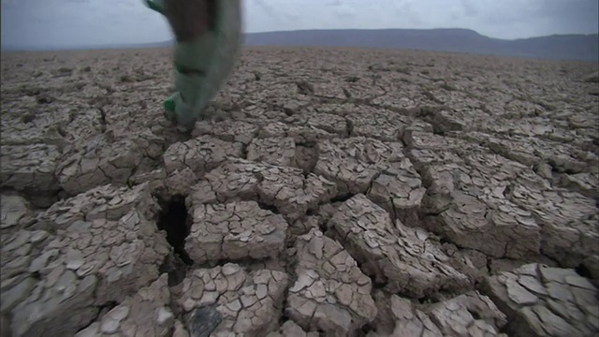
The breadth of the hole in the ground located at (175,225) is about 6.2 cm.
